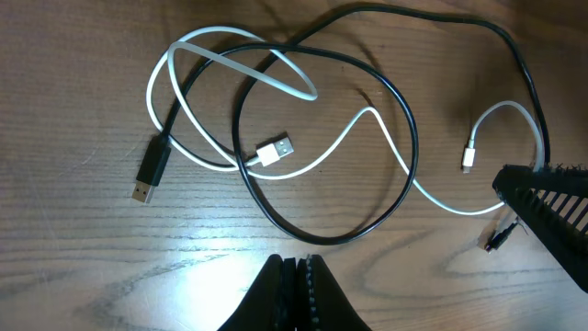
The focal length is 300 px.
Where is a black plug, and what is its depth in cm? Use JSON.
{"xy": [156, 156], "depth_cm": 19.5}
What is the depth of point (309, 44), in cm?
21.8
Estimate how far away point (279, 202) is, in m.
0.238
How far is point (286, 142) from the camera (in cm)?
22.4
